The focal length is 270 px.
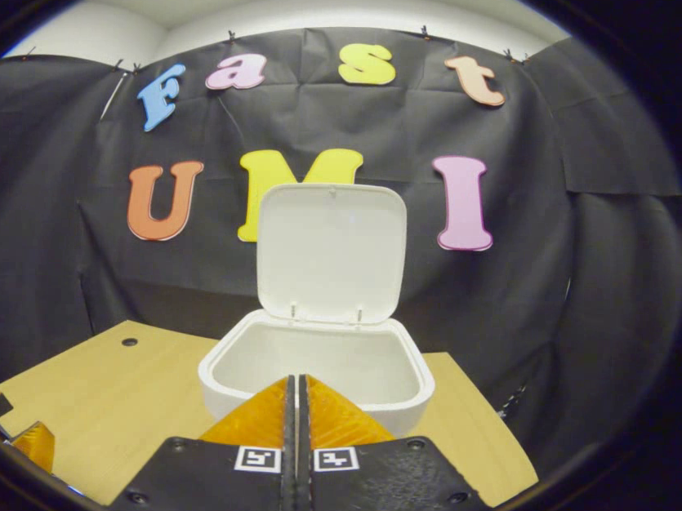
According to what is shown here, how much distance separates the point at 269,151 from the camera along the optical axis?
69.8cm

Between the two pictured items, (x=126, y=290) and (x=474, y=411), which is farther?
(x=126, y=290)

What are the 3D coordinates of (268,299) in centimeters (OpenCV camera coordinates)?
(-9.8, 6.9, 34.2)

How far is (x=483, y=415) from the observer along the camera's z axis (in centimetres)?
41.9

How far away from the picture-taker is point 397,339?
31.1 centimetres

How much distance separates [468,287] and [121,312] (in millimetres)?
1248

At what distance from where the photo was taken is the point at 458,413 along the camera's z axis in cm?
44.7

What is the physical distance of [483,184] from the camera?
0.656 m

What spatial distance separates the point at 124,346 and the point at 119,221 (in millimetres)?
515

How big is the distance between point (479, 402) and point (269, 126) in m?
1.046

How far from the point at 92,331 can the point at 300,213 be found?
1095mm

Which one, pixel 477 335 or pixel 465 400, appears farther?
pixel 477 335

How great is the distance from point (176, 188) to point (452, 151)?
2.861 feet

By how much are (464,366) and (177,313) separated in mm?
993

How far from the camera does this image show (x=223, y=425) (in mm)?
79

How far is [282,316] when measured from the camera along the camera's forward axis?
1.144ft

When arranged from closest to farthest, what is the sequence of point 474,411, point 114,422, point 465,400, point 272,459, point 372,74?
1. point 272,459
2. point 114,422
3. point 474,411
4. point 465,400
5. point 372,74

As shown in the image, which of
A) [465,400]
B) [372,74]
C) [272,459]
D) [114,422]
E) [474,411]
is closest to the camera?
[272,459]

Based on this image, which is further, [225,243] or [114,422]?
[225,243]

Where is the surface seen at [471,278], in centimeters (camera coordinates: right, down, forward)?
(39.2, 7.3, 70.3)

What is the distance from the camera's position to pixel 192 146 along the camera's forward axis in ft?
2.274

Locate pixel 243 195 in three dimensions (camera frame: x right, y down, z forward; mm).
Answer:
(-281, -205, 714)

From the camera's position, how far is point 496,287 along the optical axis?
704 millimetres
